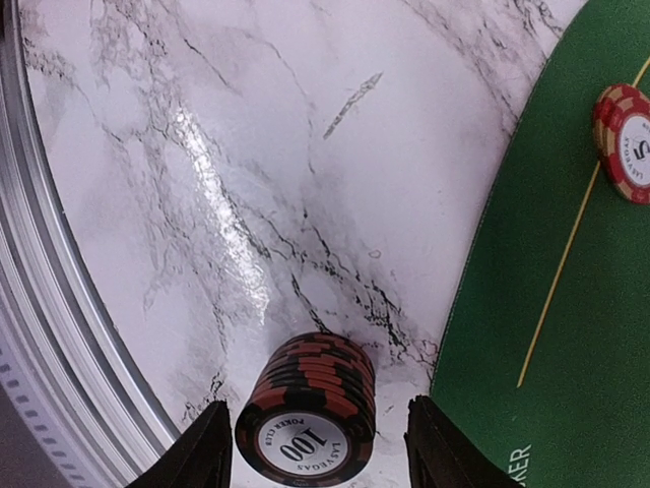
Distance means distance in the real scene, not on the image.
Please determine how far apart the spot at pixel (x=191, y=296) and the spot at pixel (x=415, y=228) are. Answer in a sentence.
A string stretched from the spot at pixel (x=191, y=296) to the spot at pixel (x=415, y=228) would measure 8.2 centimetres.
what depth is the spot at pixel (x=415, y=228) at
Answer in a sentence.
From the viewpoint of this photo, the spot at pixel (x=415, y=228) is 11.1 centimetres away.
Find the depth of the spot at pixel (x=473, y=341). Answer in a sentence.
The camera sees the spot at pixel (x=473, y=341) at a depth of 11.4 centimetres.
